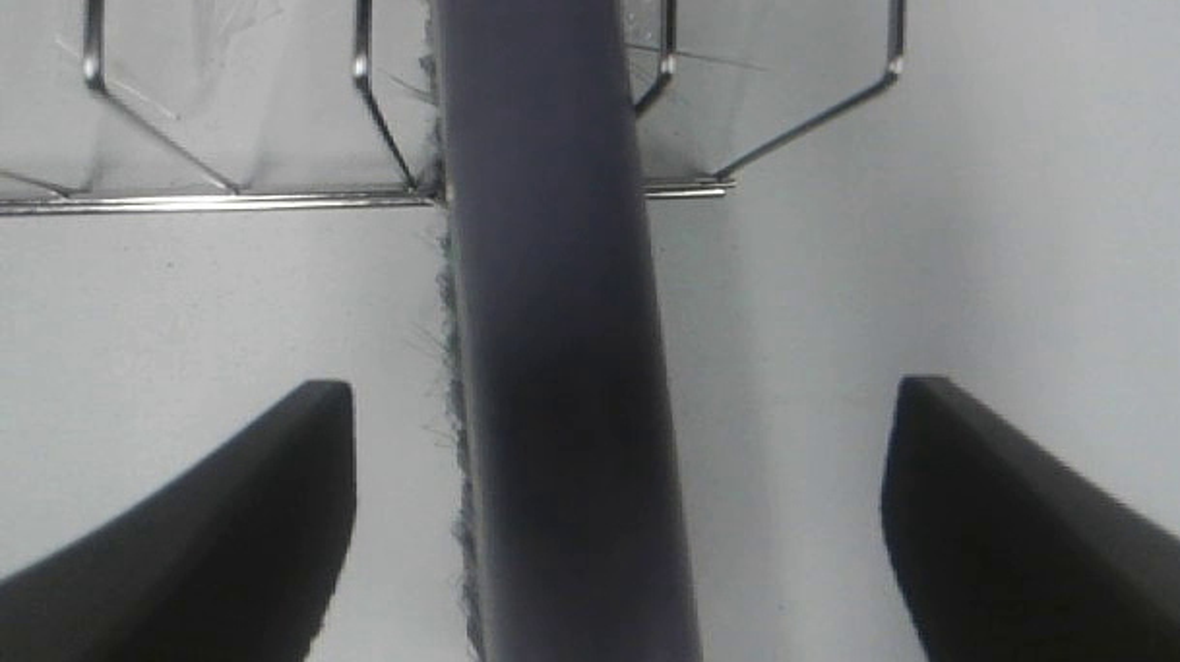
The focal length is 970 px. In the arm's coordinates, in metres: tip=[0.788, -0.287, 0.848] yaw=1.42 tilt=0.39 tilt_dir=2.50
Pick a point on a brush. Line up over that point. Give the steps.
Brush: pixel (553, 347)
Spot straight below the gripper: (596, 414)
Gap right in the image ~ -0.005 m
Gap up in the image ~ 0.009 m
Image right, in the arm's axes = (cos(yaw), sin(yaw)) = (cos(1.42), sin(1.42)) = (0.150, 0.989)
Image up, in the arm's axes = (-sin(yaw), cos(yaw)) = (-0.989, 0.150)
Move = gap right * image right + gap up * image up = -0.005 * (0.150, 0.989) + 0.009 * (-0.989, 0.150) = (-0.010, -0.004) m
Goal = tip + move = (0.788, -0.287) + (-0.010, -0.004) = (0.778, -0.291) m
Distance to move = sqrt((-0.010)**2 + (-0.004)**2) = 0.011 m
Lined up before the move (within 0.02 m)? 0.011 < 0.02, so yes
